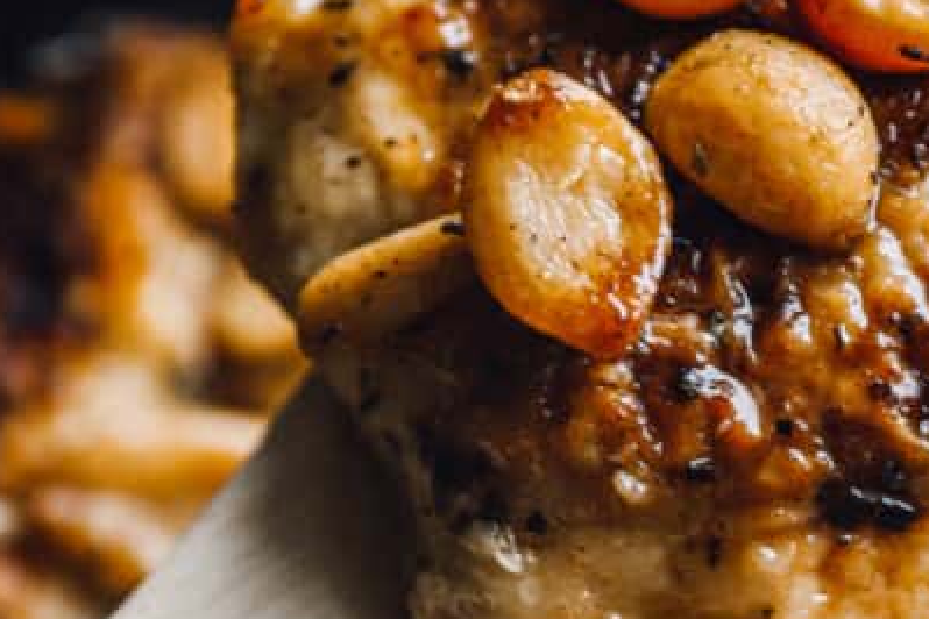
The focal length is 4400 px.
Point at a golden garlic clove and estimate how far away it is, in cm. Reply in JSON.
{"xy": [566, 212], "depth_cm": 34.4}
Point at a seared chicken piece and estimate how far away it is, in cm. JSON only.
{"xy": [762, 329], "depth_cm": 35.2}
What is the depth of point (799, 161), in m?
0.346
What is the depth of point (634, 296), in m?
0.348
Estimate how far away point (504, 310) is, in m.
0.354
